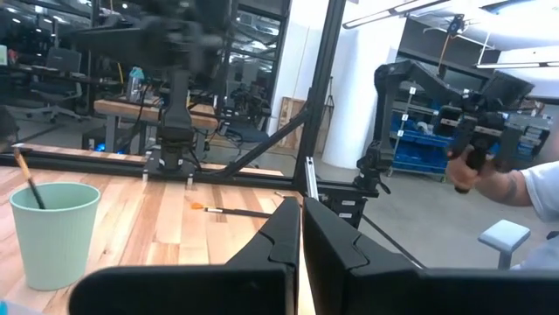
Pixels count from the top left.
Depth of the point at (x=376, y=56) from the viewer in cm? 378.3 cm
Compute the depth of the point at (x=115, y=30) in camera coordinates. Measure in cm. 32.3 cm
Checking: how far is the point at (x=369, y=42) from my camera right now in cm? 375.4 cm
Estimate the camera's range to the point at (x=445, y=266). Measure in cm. 216.0 cm
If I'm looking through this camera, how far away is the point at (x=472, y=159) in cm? 47.0 cm
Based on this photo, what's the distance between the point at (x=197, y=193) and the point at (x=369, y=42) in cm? 374.8 cm
